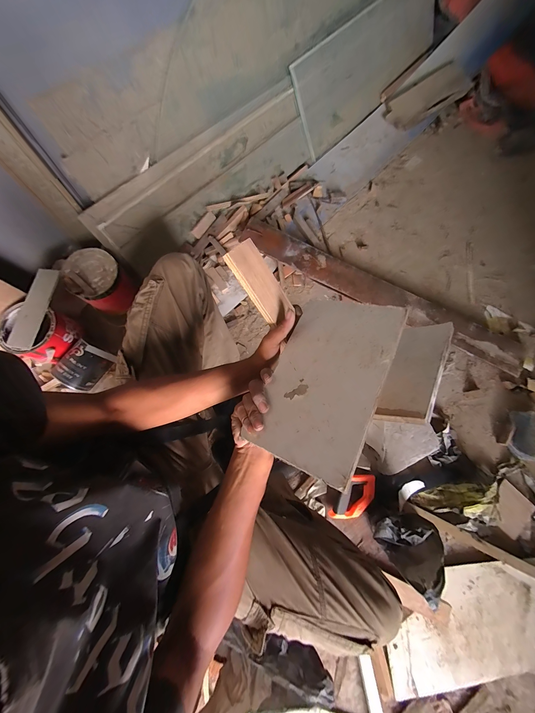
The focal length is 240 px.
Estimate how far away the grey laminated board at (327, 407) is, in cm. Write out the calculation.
Edges: (358, 303), (295, 468)
Actual span ≈ 23.8 cm
Apparent span = √((358 − 295)² + (468 − 303)²) = 177 px
Depth = focal length × actual span ÷ apparent span = 240 × 23.8 ÷ 177 = 32.3 cm
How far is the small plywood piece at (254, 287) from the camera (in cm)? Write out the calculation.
Edges: (234, 245), (283, 317)
Actual span ≈ 13.3 cm
Apparent span = √((283 − 234)² + (317 − 245)²) = 87 px
Depth = focal length × actual span ÷ apparent span = 240 × 13.3 ÷ 87 = 36.7 cm
